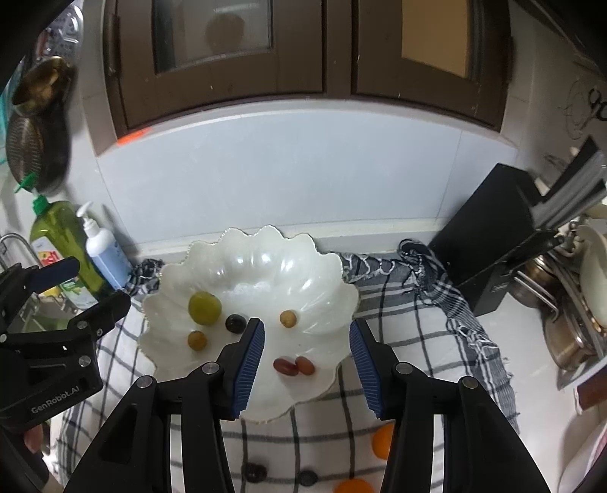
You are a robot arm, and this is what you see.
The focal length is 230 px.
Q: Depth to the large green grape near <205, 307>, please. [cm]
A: 28.5 centimeters.
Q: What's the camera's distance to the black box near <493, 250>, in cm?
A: 24.1 centimeters.
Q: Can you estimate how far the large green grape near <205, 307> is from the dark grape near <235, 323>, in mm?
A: 46 millimeters.
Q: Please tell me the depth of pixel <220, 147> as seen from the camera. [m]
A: 0.273 meters.
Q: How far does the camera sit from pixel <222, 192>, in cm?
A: 32.2 centimeters.
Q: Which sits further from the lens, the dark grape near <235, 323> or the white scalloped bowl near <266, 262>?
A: The white scalloped bowl.
